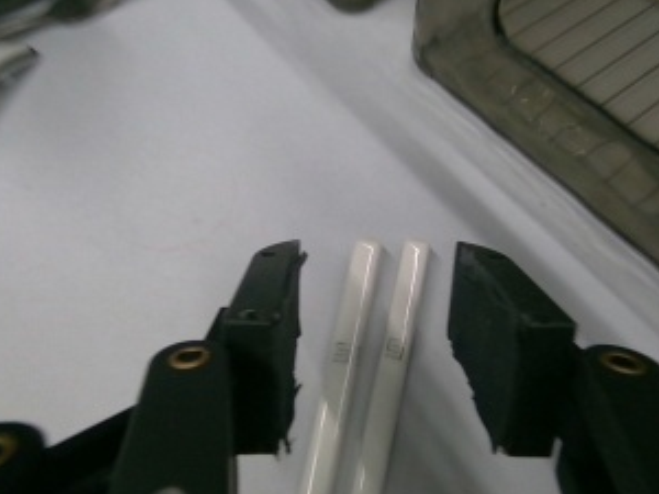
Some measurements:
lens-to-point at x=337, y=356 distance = 0.13m.
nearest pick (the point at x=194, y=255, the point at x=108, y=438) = The point at x=108, y=438.
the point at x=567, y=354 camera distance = 0.07m.
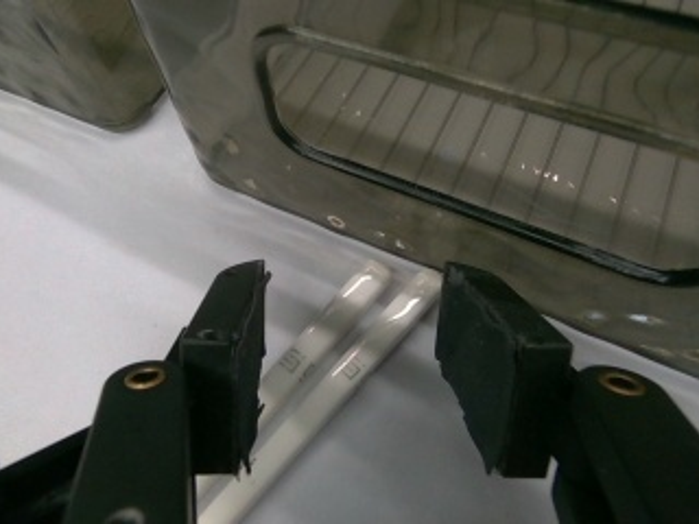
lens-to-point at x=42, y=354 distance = 0.12m.
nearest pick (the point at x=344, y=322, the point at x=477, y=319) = The point at x=477, y=319.
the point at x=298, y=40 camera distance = 0.08m.
